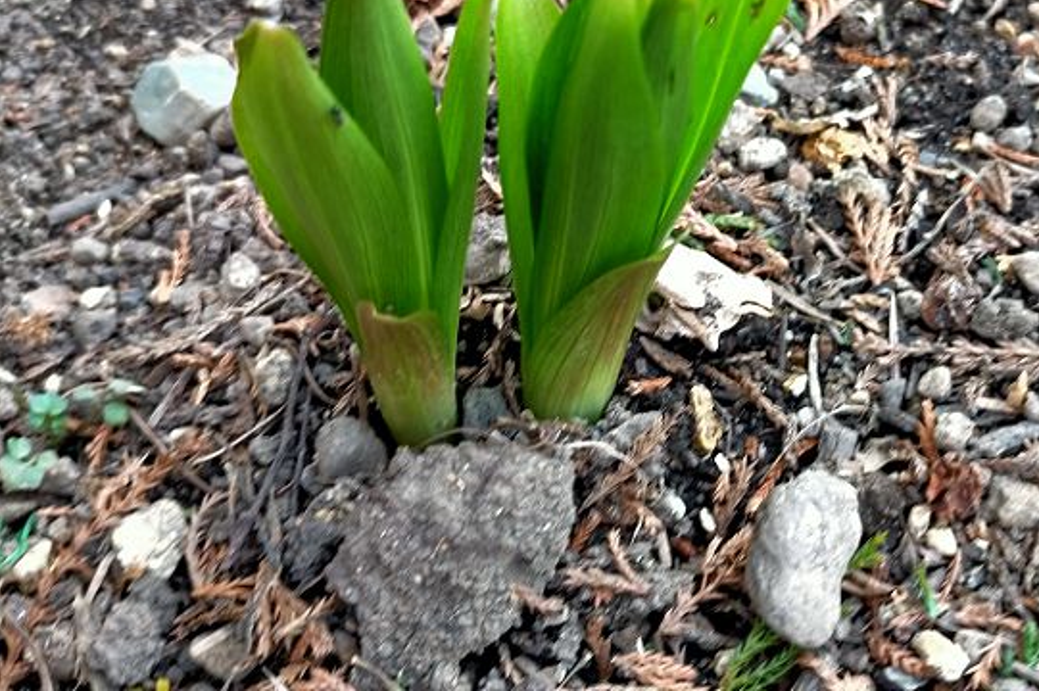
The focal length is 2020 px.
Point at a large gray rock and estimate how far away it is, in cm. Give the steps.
Position in the image: (803, 555)
Endpoints: (788, 638), (819, 471)
Apparent size = sqrt((819 - 788)**2 + (638 - 471)**2) = 170 px
Real size ~ 4.6 cm
Distance = focal length * real size / apparent size = 2020 * 4.6 / 170 = 54.7 cm
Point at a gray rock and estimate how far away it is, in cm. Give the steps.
Position in the image: (450, 551)
Endpoints: (362, 653), (546, 455)
Apparent size = sqrt((546 - 362)**2 + (653 - 455)**2) = 270 px
Real size ~ 7.2 cm
Distance = focal length * real size / apparent size = 2020 * 7.2 / 270 = 53.9 cm
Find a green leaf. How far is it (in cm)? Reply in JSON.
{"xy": [463, 142], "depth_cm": 46.6}
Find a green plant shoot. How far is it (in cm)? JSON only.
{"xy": [375, 171], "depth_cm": 45.2}
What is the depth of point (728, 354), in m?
0.606
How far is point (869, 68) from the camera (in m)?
0.709
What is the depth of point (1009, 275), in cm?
64.1
